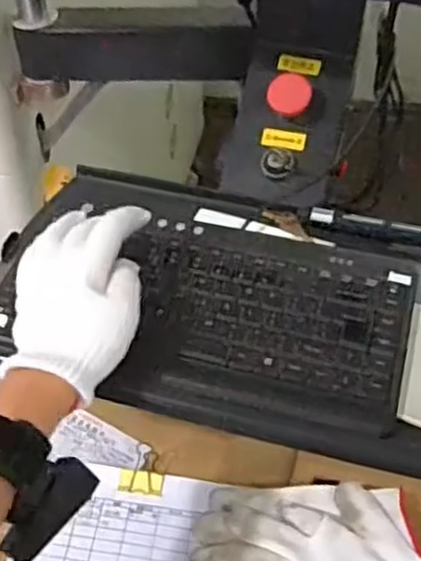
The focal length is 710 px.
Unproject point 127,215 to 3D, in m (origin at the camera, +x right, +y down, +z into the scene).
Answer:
(-0.060, -0.047, 0.519)

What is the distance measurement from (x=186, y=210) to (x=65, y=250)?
0.528 feet

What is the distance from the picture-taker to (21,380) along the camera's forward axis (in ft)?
1.47

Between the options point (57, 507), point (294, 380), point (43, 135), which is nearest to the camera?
point (57, 507)

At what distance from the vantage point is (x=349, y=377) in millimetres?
490

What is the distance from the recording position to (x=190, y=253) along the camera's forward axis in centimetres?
57.1

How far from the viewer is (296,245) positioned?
589 millimetres

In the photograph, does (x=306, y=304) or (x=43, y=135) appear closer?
(x=306, y=304)

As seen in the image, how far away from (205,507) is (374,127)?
0.40m

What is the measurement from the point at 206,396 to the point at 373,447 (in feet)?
0.39

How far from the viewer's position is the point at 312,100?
668mm

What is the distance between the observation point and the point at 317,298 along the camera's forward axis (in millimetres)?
540

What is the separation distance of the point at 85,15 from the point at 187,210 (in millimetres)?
267

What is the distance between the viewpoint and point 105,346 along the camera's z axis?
46.3 cm

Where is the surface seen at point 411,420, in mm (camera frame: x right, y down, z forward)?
(138, 97, 481)

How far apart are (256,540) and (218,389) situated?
17.2cm

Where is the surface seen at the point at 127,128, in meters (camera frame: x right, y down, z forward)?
(-0.174, -0.318, 1.510)

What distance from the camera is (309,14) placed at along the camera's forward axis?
2.121ft

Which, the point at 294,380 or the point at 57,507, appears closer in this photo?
the point at 57,507

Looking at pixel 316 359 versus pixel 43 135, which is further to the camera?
pixel 43 135

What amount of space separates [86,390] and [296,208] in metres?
0.26

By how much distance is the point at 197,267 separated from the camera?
0.56 meters

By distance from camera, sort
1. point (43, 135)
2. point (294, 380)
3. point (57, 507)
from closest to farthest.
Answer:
1. point (57, 507)
2. point (294, 380)
3. point (43, 135)
